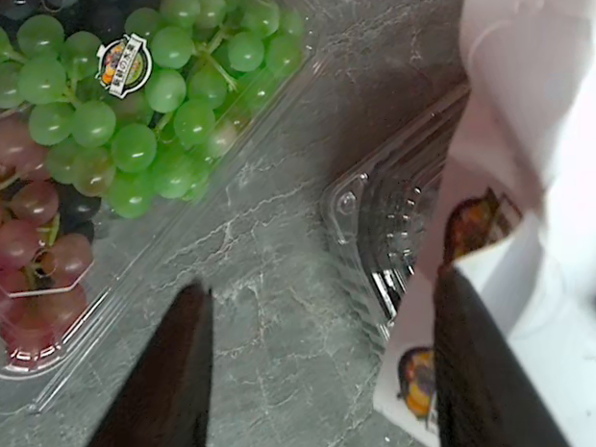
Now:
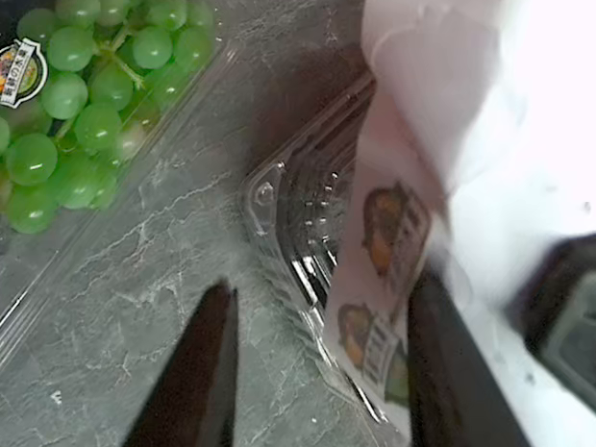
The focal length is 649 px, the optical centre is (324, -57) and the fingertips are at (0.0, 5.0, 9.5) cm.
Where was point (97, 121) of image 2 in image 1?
[193, 117]
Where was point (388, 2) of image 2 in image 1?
[486, 0]
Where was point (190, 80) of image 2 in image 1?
[280, 85]
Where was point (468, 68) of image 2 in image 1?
[562, 59]
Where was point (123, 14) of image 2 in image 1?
[220, 18]
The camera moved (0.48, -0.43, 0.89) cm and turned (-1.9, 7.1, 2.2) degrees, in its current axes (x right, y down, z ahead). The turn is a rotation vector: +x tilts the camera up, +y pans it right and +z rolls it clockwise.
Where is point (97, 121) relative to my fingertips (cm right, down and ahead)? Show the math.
Match in image 1: (193, 117)
Lens distortion: small
With the camera's turn undone = (193, 117) rotated by (1.9, -7.1, -2.2) degrees = (115, 106)
Disparity in x = 115 - 97 = 18 px
Pixels from centre = 115 - 324 = -209 px
Depth = (focal length * move right - pixels from centre * move ahead) / disparity = (649 * 0.48 - (-209) * 0.89) / 18 = (311.52 - (-186.01)) / 18 = 497.53 / 18 = 27.6 cm
Right of the camera ≈ -9.7 cm
Down from the camera ≈ 7.1 cm
From the fingertips = (right, down, depth) - fingertips = (-9.7, 7.1, 27.6) - (0.0, 5.0, 9.5) = (-9.7, 2.1, 18.1) cm
Would the fingertips close on that exact spot? no
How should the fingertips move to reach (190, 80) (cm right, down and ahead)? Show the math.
Match in image 1: (280, 85)
Lens distortion: small
With the camera's turn undone = (280, 85) rotated by (1.9, -7.1, -2.2) degrees = (204, 68)
Disparity in x = 204 - 190 = 14 px
Pixels from centre = 204 - 324 = -120 px
Depth = (focal length * move right - pixels from centre * move ahead) / disparity = (649 * 0.48 - (-120) * 0.89) / 14 = (311.52 - (-106.8)) / 14 = 418.32 / 14 = 29.9 cm
Right of the camera ≈ -6.1 cm
Down from the camera ≈ 5.9 cm
From the fingertips = (right, down, depth) - fingertips = (-6.1, 5.9, 29.9) - (0.0, 5.0, 9.5) = (-6.1, 0.9, 20.4) cm
Would the fingertips close on that exact spot? no
